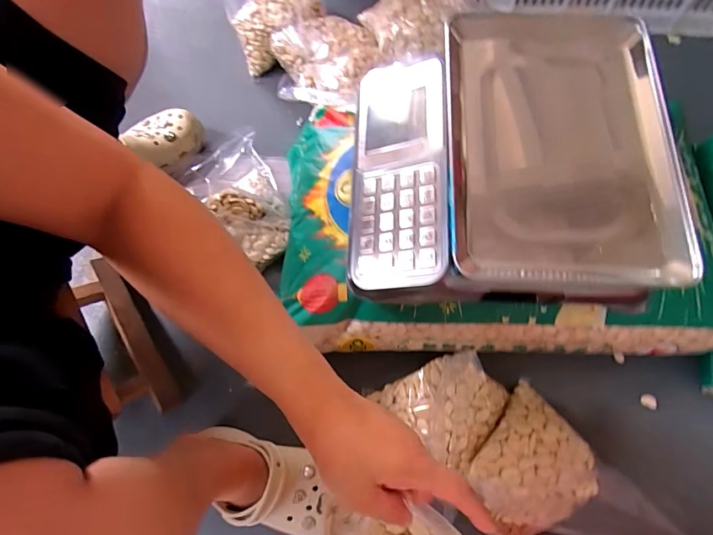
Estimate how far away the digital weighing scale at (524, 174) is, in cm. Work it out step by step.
Endpoints: (350, 202), (691, 202)
Physical size ≈ 39.7 cm
Size in pixels = 691 - 350 = 341 px
Focal length ≈ 400 px
Depth = focal length * physical size / size in pixels = 400 * 39.7 / 341 = 46.6 cm
